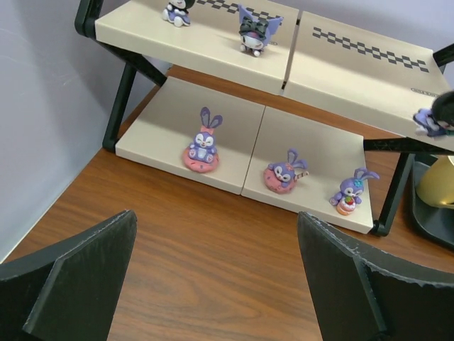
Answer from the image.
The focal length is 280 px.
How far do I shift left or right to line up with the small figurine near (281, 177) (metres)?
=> About 0.089 m right, I think.
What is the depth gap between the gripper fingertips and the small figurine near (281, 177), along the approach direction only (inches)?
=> Something like 8.1 in.
